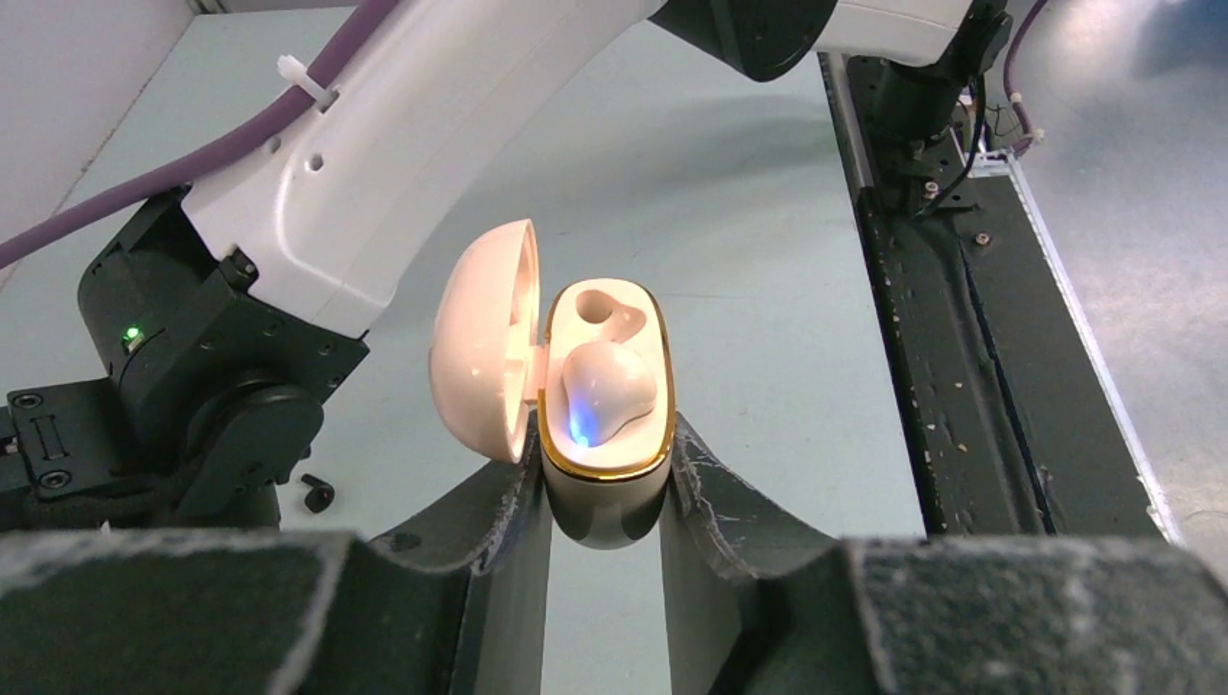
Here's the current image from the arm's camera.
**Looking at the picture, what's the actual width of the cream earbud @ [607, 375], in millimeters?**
15 mm

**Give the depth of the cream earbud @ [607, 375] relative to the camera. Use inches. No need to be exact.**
4 in

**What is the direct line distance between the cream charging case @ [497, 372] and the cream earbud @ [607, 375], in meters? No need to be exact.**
0.02 m

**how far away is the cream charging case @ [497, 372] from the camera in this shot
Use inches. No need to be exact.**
4 in

